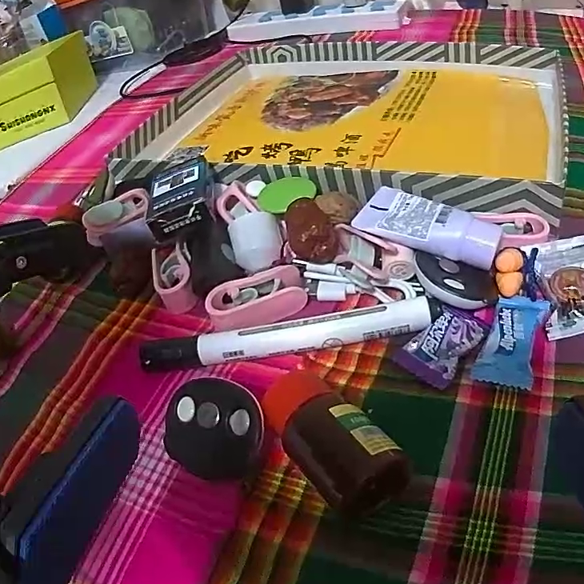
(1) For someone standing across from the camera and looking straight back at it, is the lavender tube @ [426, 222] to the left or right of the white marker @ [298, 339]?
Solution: left
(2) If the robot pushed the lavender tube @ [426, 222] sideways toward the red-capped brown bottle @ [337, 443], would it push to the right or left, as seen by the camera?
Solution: left
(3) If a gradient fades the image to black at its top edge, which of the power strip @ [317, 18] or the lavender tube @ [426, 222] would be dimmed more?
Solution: the power strip
